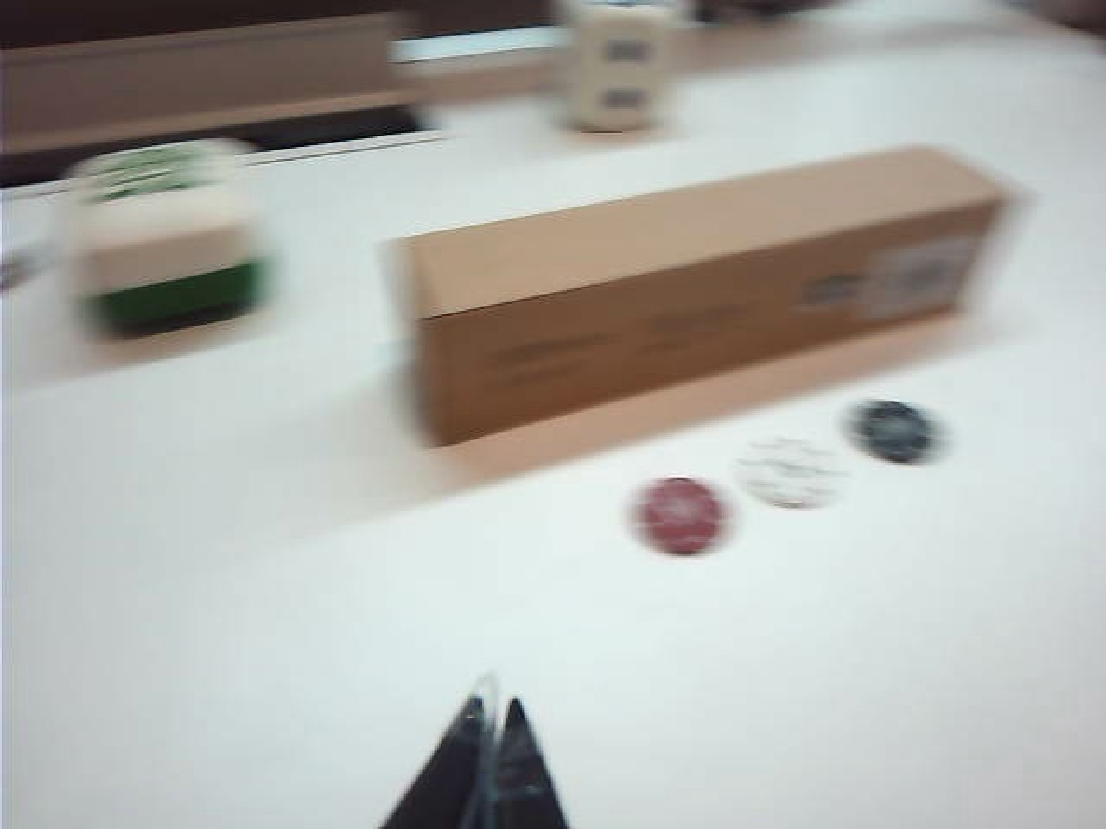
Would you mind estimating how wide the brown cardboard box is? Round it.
9cm
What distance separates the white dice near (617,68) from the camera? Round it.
55cm
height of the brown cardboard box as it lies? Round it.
7cm
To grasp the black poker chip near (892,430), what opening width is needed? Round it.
3cm
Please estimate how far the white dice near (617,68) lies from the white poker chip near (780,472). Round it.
35cm
